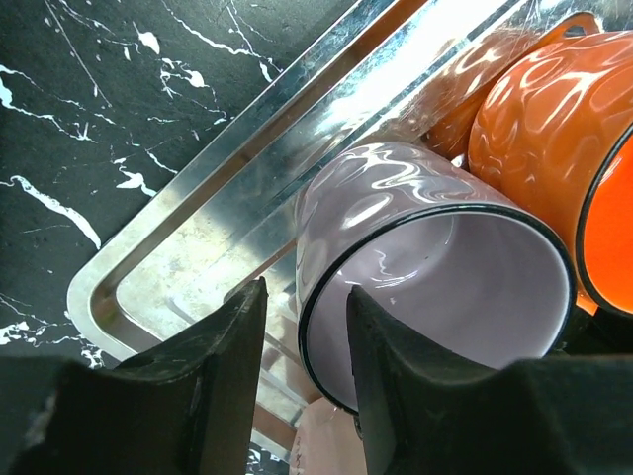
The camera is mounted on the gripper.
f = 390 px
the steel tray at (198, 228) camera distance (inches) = 8
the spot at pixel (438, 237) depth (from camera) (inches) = 8
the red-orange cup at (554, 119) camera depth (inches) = 5
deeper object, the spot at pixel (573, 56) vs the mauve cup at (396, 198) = spot at pixel (573, 56)
